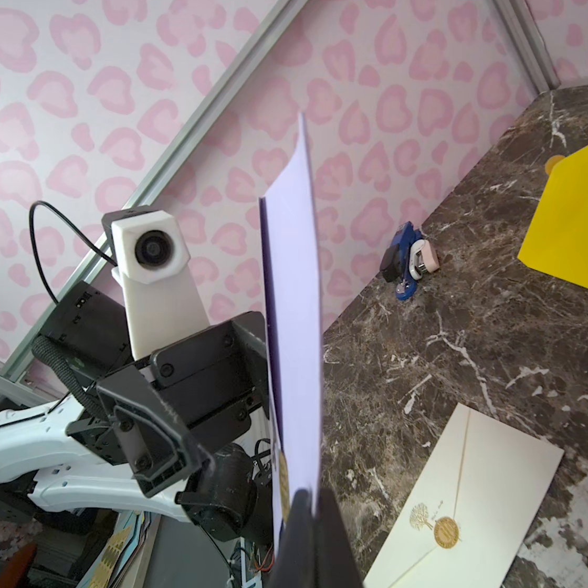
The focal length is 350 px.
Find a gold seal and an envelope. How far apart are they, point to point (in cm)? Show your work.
Gold seal: pixel (446, 529), depth ≈ 33.4 cm
Envelope: pixel (436, 577), depth ≈ 31.8 cm
Gap across the image ≈ 3.5 cm
Depth gap = 33.4 − 31.8 = 1.6 cm
Straight-line distance = √(gap across the image² + depth gap²) = √(3.5² + 1.6²) = 3.8 cm
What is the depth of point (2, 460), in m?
0.357
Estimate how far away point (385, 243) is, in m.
0.715
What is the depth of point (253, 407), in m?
0.222
